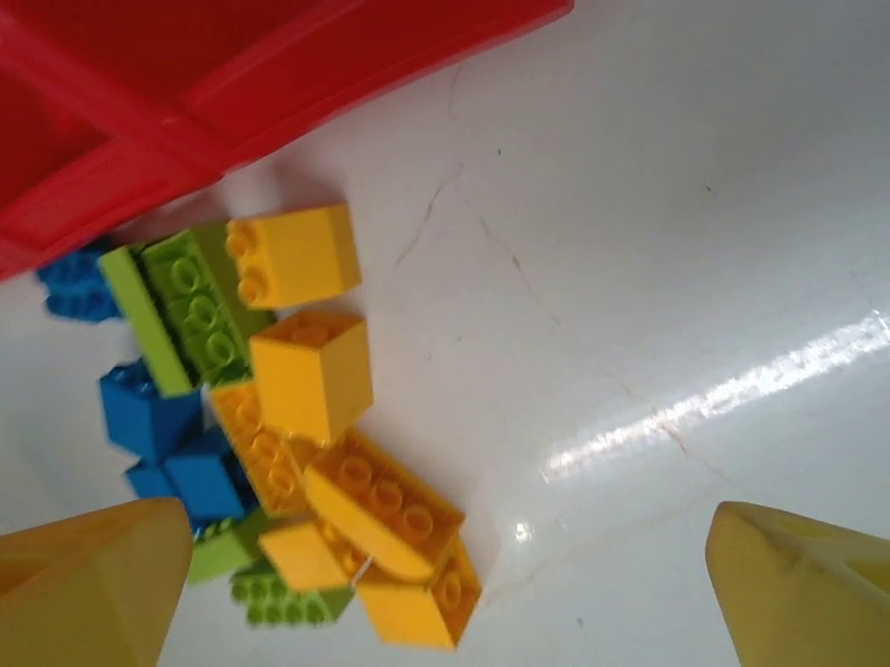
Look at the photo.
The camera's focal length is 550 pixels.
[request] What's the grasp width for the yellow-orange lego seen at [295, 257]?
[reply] I'd estimate 0.042 m.
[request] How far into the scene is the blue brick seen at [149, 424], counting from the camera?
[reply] Looks like 0.248 m.
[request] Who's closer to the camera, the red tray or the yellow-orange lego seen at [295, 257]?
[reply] The red tray is closer to the camera.
